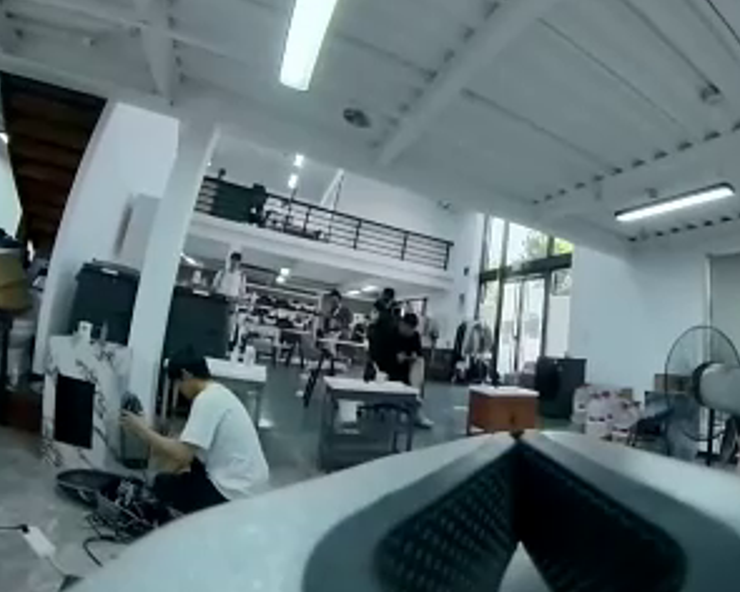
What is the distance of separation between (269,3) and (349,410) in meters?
3.265

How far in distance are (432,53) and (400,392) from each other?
2489 mm

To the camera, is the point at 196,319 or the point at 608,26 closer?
the point at 608,26

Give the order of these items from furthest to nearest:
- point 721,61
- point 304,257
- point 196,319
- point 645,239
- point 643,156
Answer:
point 304,257 → point 645,239 → point 196,319 → point 643,156 → point 721,61

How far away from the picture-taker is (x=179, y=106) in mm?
3004

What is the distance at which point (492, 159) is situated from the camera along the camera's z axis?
321.8 cm

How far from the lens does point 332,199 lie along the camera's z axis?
5.241m

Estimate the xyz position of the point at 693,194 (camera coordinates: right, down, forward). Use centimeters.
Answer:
(259.6, -81.5, 225.8)

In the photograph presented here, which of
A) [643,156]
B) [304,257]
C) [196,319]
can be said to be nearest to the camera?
[643,156]

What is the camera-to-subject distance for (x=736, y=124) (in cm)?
164.2

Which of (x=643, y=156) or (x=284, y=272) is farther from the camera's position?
(x=284, y=272)

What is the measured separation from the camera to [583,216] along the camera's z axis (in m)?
3.860

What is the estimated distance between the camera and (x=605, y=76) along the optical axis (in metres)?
1.764

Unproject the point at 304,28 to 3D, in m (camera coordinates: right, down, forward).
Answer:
(-0.404, -1.302, 1.694)

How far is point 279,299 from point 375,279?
4.775 feet

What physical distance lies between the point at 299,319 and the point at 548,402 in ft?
11.768

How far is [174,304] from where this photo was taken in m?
3.184

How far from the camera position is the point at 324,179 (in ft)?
16.827

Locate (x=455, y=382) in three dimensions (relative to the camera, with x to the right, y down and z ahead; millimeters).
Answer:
(1114, 1201, 5070)

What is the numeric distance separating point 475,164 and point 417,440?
2.661m

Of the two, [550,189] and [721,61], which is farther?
[550,189]

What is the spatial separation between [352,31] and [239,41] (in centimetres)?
87.4

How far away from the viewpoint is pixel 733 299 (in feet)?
10.034
